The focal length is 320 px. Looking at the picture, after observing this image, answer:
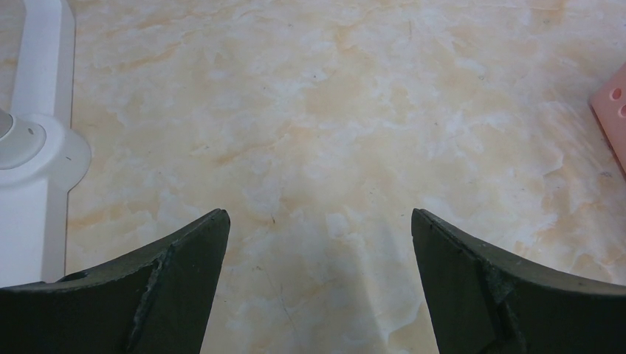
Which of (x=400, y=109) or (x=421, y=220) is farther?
(x=400, y=109)

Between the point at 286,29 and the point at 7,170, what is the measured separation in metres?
0.229

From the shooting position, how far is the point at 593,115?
23.5 cm

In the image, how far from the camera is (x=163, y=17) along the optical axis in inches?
11.97

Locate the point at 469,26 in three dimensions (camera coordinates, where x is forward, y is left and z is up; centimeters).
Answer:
(28.6, -13.7, 13.7)

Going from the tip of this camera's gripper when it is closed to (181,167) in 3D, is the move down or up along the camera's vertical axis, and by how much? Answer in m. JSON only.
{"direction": "up", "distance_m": 0.026}

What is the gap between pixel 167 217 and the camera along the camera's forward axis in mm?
206

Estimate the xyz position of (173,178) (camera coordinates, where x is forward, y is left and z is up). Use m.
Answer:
(0.219, 0.100, -0.001)

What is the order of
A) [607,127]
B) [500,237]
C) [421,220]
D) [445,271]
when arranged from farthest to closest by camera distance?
1. [607,127]
2. [500,237]
3. [421,220]
4. [445,271]

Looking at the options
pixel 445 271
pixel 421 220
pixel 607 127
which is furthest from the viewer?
pixel 607 127

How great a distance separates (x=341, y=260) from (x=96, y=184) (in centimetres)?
17.6

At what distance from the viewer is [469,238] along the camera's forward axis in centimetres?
10.7

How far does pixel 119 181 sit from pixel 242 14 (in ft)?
0.625

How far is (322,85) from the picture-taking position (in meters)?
0.256

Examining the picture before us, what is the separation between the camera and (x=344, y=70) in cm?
26.4

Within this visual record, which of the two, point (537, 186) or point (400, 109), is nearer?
point (537, 186)

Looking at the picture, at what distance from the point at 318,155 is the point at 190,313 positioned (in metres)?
0.139

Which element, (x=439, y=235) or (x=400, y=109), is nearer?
(x=439, y=235)

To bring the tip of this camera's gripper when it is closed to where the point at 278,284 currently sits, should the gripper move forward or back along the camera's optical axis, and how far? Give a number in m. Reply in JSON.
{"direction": "forward", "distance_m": 0.035}

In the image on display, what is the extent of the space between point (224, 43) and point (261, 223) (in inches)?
6.96

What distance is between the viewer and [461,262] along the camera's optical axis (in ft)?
0.314

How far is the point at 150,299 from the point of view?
82 millimetres

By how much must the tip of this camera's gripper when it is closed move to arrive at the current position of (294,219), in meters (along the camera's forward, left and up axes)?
(0.054, 0.015, -0.008)

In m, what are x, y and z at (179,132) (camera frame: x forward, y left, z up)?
(0.238, 0.104, 0.034)

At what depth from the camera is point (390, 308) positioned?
6.95 inches

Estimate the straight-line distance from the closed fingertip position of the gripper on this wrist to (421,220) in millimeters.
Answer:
46

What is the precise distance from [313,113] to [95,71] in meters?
0.195
